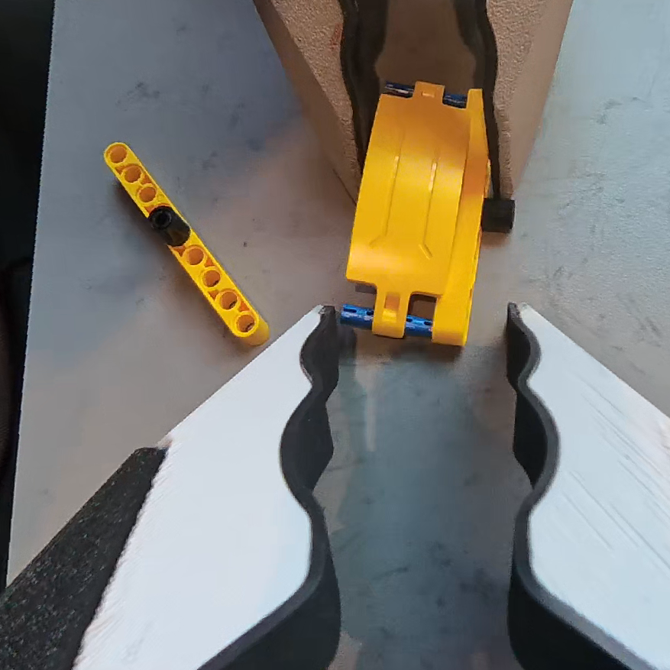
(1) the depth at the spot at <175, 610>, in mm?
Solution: roughly 70 mm
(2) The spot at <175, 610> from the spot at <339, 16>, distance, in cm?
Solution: roughly 12.3 cm
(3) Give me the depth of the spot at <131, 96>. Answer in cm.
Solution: roughly 20.1 cm
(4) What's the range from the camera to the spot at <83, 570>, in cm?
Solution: roughly 7.7 cm
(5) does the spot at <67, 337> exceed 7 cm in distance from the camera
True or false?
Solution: true
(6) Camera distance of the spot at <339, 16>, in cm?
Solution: roughly 14.0 cm
